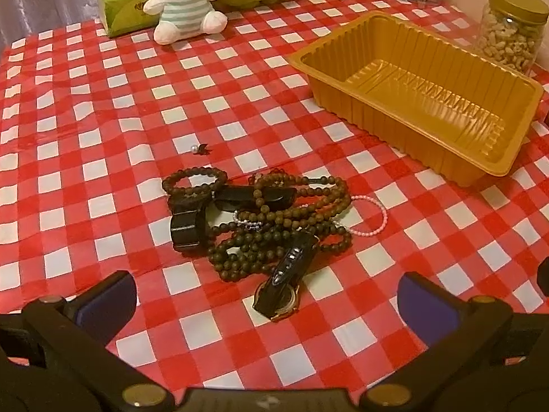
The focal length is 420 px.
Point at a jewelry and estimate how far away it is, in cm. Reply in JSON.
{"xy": [262, 220], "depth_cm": 36.6}
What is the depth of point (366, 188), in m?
0.411
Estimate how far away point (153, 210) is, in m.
0.388
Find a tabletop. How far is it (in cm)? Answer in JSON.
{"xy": [66, 133], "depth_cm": 46.3}
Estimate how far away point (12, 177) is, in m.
0.411
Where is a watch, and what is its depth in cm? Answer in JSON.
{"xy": [284, 287], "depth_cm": 30.7}
